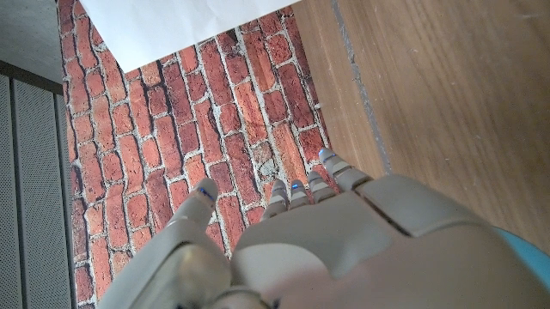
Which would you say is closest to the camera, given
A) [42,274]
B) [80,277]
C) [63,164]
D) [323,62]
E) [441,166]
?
[441,166]

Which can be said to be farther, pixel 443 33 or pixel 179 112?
pixel 179 112

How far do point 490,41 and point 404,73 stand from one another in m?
0.073

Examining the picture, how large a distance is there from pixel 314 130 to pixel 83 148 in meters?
0.744

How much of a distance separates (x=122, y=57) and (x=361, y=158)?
33.8 centimetres

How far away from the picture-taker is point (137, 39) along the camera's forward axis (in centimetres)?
16.6

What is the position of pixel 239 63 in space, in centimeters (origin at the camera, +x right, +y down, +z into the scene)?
(-9.5, -26.7, 58.2)

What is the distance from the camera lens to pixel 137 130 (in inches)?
24.50

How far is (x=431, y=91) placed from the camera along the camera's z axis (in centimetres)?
15.1

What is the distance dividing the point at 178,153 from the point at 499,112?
63.8cm

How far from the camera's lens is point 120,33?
0.163 meters

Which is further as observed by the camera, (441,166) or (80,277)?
(80,277)

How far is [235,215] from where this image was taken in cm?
55.1

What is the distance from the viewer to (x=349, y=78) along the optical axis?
296 millimetres

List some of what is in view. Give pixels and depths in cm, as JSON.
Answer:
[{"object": "white file", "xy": [172, 25], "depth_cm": 16.3}]

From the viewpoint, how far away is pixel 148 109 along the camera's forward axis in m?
0.624

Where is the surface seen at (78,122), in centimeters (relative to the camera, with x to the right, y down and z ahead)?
(-64.8, -11.4, 64.9)

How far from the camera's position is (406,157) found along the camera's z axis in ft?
0.673
